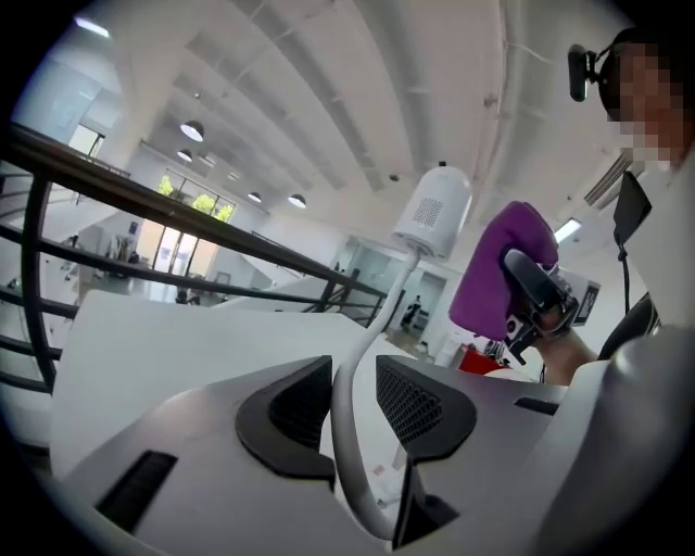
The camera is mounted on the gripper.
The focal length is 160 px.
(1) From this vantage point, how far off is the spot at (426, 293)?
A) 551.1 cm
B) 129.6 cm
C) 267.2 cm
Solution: A) 551.1 cm
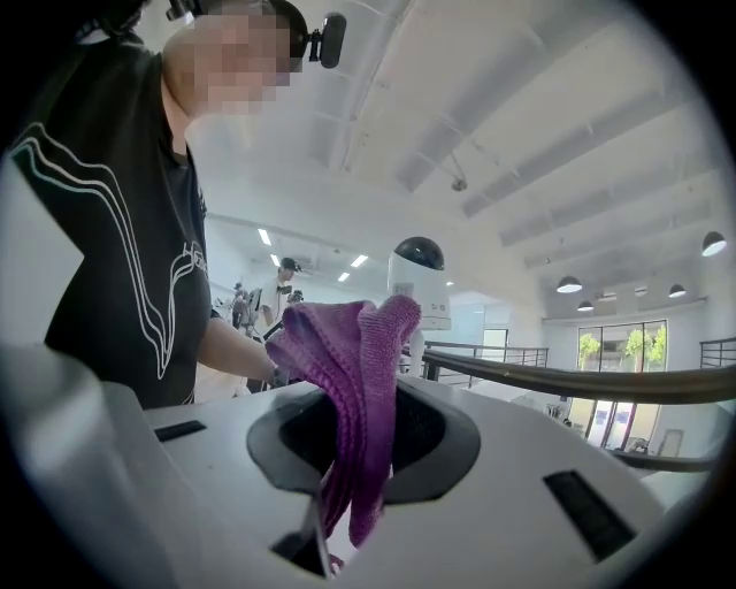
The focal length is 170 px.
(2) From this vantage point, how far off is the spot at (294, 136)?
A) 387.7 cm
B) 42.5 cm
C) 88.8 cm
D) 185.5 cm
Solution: D) 185.5 cm
